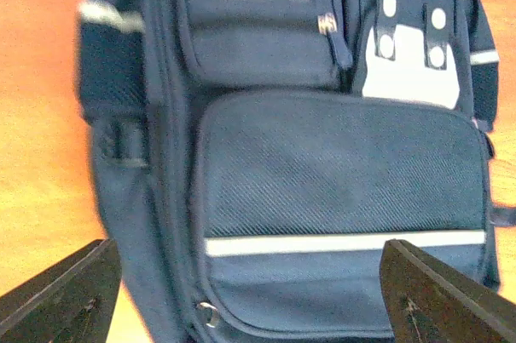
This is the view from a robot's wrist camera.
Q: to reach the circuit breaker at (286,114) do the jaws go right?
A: No circuit breaker in this image.
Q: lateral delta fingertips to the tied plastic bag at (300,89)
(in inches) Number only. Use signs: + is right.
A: Not in this picture.
